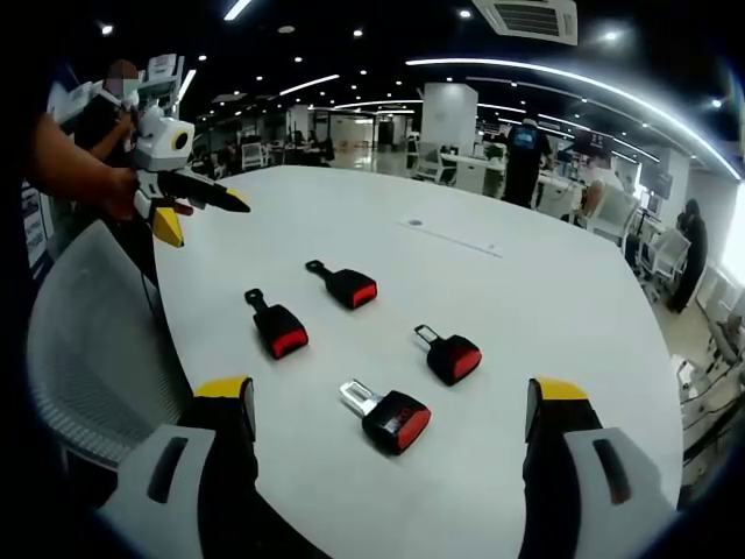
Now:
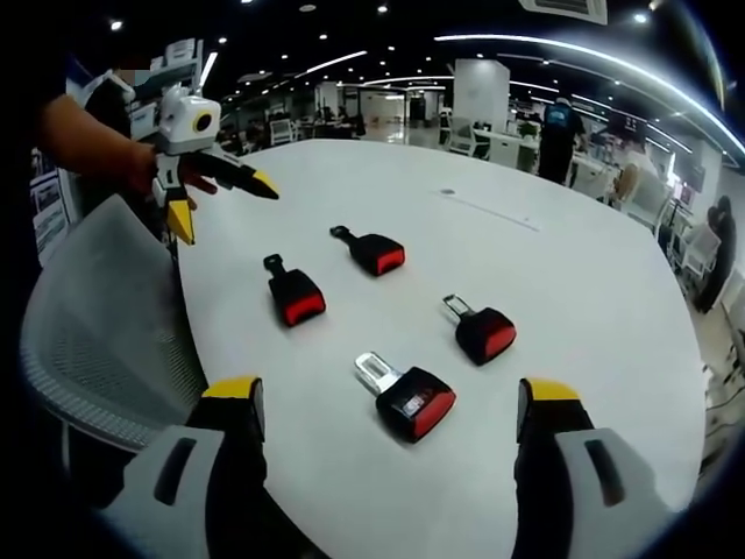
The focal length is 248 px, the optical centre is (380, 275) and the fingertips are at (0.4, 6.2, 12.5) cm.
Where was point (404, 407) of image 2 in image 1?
[387, 425]
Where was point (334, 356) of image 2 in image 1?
[320, 385]
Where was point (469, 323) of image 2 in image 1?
[439, 349]
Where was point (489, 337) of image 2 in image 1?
[457, 361]
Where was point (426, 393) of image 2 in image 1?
[405, 411]
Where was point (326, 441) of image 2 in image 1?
[319, 459]
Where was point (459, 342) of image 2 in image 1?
[430, 367]
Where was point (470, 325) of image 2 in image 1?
[440, 351]
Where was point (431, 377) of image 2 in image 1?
[408, 398]
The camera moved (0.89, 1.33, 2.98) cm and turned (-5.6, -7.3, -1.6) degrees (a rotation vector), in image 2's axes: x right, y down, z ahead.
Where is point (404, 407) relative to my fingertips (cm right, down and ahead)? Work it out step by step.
Same point in image 1: (387, 425)
Lens distortion: too large to triangulate
Depth by eye ≈ 16.5 cm
Right of the camera ≈ 1.8 cm
Down from the camera ≈ 9.8 cm
From the fingertips = (right, down, depth) − fingertips = (1.8, 9.8, 16.5) − (0.4, 6.2, 12.5) = (1.4, 3.6, 4.0) cm
Between the fingers? no
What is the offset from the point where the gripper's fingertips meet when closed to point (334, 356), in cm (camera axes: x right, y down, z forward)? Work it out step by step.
Same point in image 1: (320, 385)
Lens distortion: too large to triangulate
Depth by eye ≈ 23.5 cm
Right of the camera ≈ -4.5 cm
Down from the camera ≈ 8.1 cm
From the fingertips = (right, down, depth) − fingertips = (-4.5, 8.1, 23.5) − (0.4, 6.2, 12.5) = (-4.9, 1.9, 11.0) cm
Between the fingers? no
